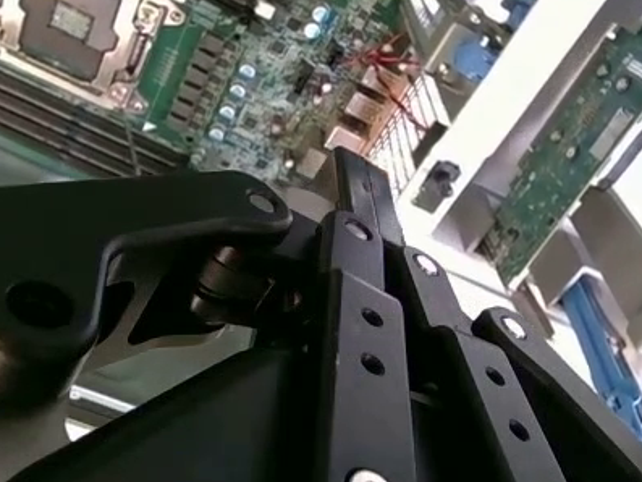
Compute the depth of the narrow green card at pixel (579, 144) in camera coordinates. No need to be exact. 32 cm.
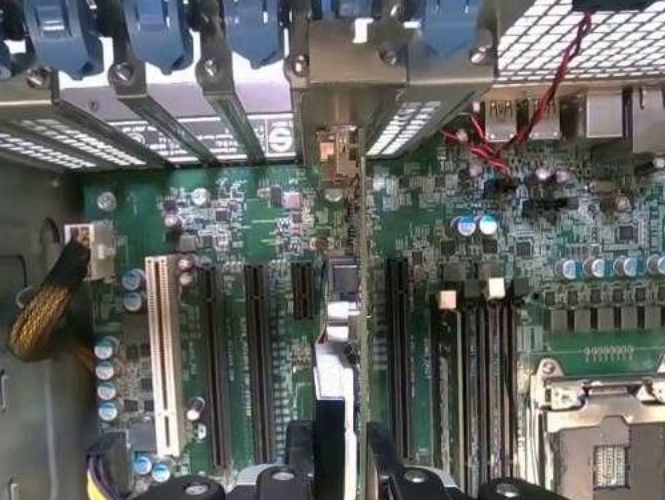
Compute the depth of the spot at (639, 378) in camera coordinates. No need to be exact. 24 cm.
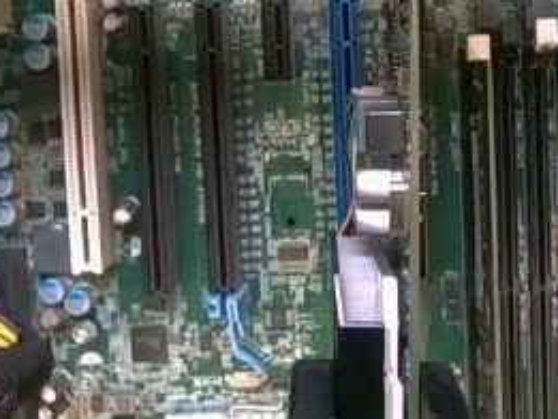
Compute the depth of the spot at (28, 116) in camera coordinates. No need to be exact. 26 cm.
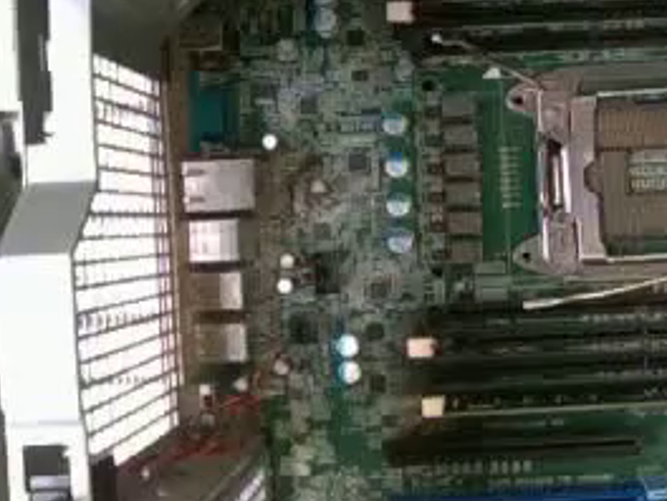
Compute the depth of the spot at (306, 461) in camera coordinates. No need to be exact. 36 cm.
